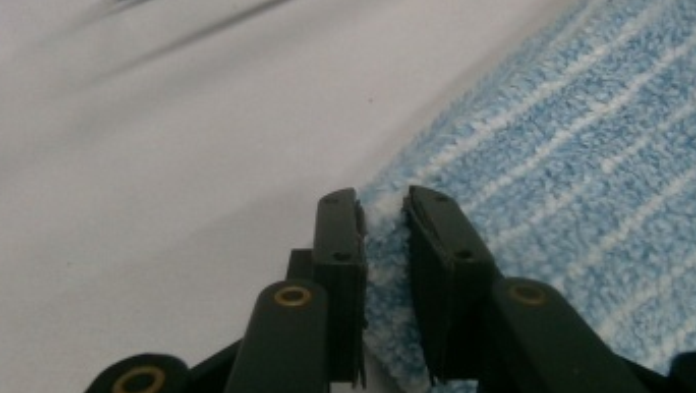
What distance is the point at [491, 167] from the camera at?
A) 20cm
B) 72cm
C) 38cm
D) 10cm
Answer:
D
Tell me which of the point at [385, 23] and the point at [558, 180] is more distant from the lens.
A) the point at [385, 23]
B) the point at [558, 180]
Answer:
A
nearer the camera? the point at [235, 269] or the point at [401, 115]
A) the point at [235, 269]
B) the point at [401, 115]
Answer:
A
